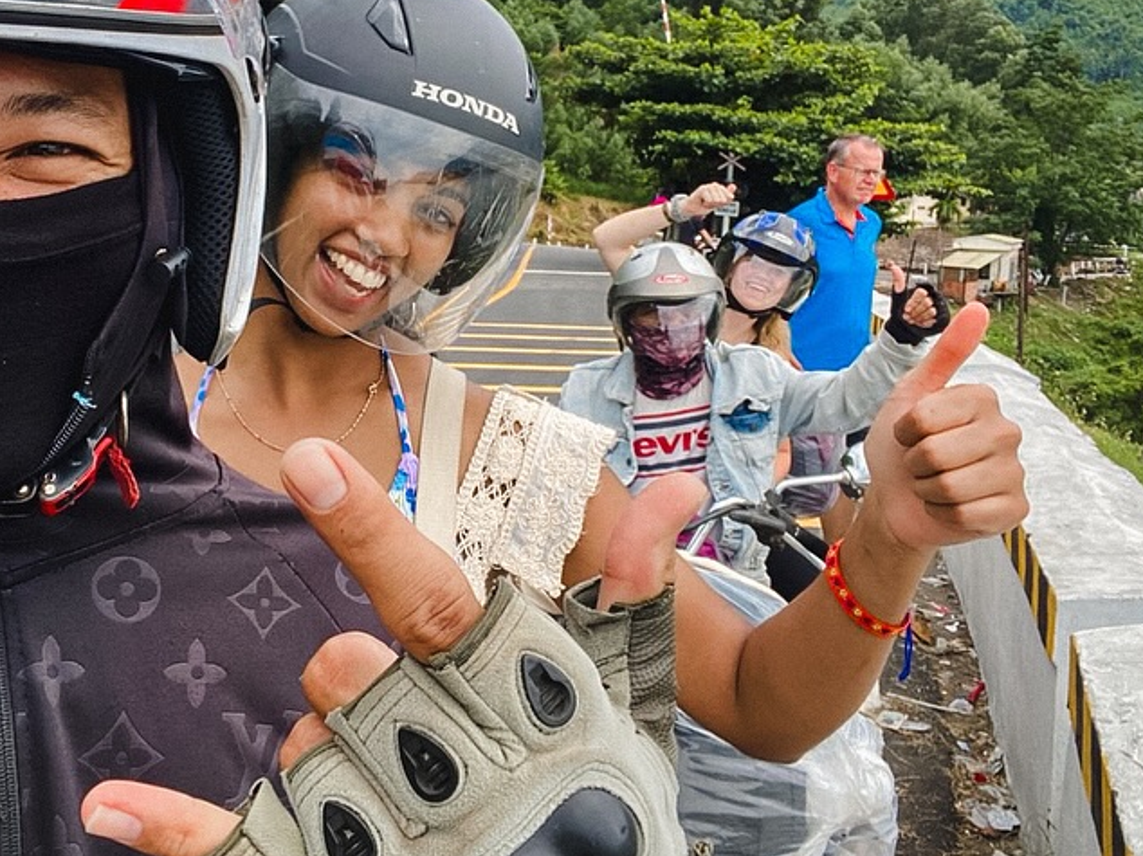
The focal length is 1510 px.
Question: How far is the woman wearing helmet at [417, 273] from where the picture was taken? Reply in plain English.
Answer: About 106.0 centimeters.

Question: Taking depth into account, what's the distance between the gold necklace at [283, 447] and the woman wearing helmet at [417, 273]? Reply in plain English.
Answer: ~15.5 centimeters

